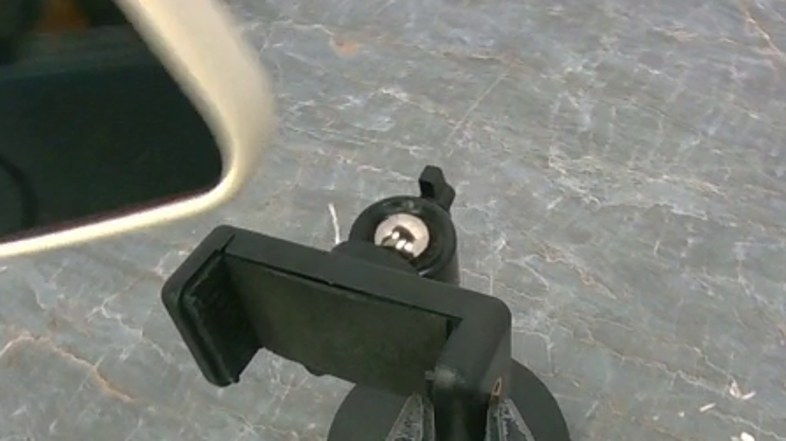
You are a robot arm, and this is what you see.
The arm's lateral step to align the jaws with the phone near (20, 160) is 0.060 m left.
